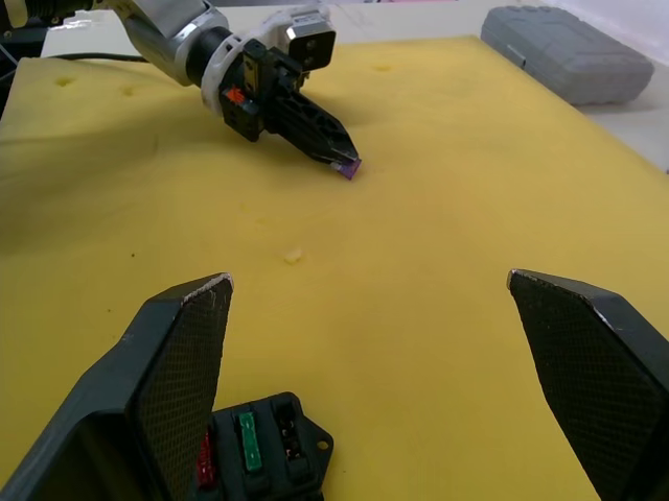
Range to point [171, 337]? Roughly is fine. 0.07m
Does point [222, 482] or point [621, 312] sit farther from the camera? point [222, 482]
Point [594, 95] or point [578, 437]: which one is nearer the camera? point [578, 437]
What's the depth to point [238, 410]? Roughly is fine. 0.16m
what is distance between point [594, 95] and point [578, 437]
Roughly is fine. 0.54m
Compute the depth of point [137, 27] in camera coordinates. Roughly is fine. 0.31m
